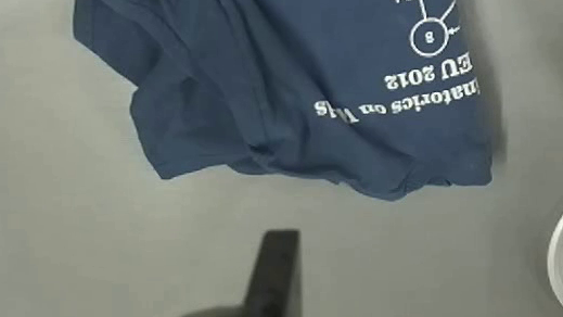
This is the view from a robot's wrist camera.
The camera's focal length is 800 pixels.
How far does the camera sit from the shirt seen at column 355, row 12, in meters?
Looks like 0.553 m.
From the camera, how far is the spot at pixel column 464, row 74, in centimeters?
Roughly 56.8 cm.
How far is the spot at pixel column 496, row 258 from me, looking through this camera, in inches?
I'd estimate 27.8 in.
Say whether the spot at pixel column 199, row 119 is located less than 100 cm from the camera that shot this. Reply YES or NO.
YES
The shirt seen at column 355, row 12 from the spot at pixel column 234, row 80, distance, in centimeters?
About 9.9 cm, straight-line.
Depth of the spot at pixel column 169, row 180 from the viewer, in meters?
About 0.698 m.
